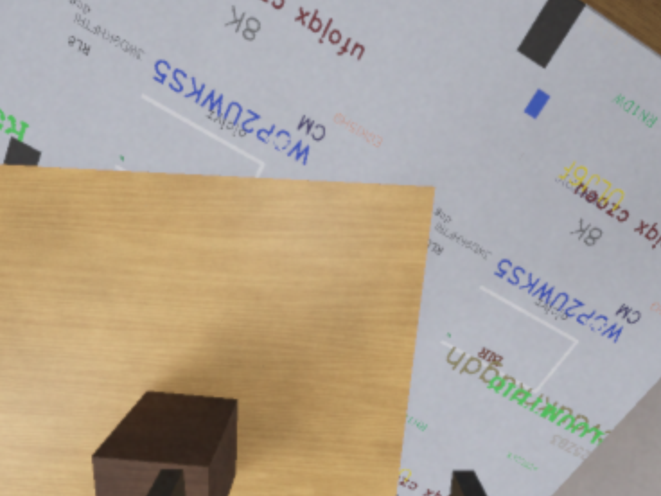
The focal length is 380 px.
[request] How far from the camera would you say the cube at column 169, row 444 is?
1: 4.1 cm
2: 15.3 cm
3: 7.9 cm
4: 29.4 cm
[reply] 2
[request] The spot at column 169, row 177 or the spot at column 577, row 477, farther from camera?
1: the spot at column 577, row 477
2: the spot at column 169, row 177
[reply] 1
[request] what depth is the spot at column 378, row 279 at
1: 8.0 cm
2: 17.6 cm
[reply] 2
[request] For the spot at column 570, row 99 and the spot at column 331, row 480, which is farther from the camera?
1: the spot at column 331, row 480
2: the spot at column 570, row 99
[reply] 1
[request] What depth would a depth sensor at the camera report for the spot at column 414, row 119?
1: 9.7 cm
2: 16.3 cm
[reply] 2
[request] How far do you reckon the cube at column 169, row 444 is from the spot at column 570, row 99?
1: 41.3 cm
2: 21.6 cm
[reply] 2
